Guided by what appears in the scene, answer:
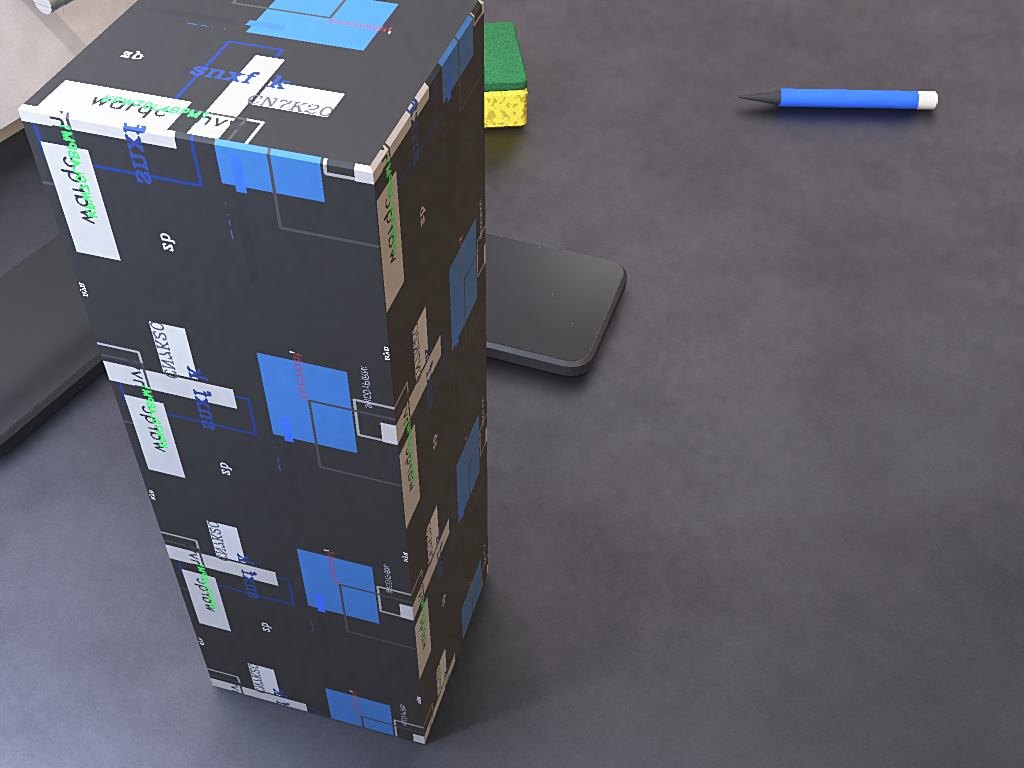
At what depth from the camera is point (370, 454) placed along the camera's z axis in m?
0.25

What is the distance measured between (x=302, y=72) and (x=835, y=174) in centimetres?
39.4

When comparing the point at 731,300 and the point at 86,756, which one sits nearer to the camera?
the point at 86,756

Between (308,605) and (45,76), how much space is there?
0.38 meters

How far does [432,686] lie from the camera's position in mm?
338

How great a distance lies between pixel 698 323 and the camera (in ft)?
1.57

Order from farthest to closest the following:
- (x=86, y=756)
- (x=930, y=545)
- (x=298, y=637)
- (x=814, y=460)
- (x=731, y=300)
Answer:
1. (x=731, y=300)
2. (x=814, y=460)
3. (x=930, y=545)
4. (x=86, y=756)
5. (x=298, y=637)

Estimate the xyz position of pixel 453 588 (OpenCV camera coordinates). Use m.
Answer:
(-0.017, 0.061, 0.338)

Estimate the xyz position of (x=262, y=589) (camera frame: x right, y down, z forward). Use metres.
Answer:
(-0.067, 0.055, 0.308)

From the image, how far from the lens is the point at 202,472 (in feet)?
0.91

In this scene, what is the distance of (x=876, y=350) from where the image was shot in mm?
469

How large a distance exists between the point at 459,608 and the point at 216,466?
10.9 cm

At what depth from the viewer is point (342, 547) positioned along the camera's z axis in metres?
0.28

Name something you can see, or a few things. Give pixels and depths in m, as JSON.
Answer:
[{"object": "box", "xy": [293, 325], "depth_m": 0.231}]

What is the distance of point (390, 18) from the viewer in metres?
0.24

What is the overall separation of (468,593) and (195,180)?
0.19m

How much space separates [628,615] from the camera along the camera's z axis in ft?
1.24

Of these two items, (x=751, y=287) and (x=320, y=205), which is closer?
(x=320, y=205)
